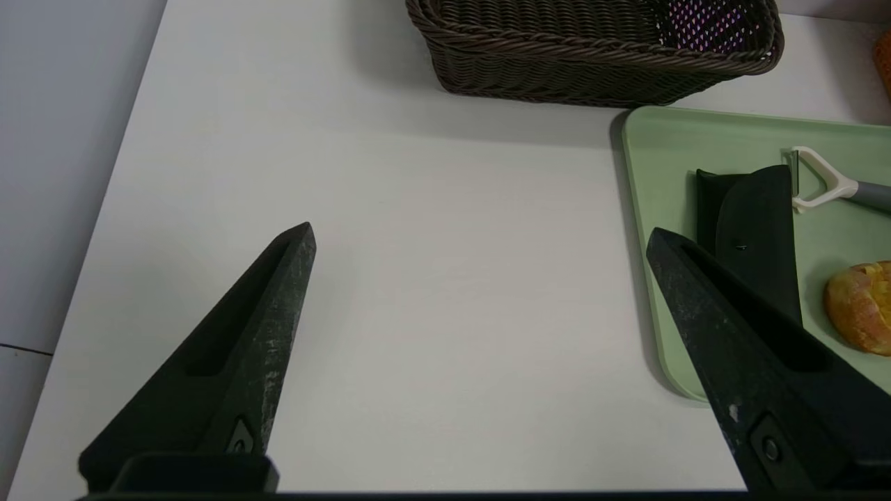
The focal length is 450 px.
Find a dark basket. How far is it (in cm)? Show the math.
Pixel: (592, 56)
Endpoints: (430, 54), (781, 54)
Apparent span = 781 − 430 = 351 px
Real span ≈ 27.1 cm
Depth = focal length × real span ÷ apparent span = 450 × 27.1 ÷ 351 = 34.7 cm
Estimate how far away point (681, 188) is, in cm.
40.1
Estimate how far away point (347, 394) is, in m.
0.306
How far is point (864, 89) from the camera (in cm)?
48.2
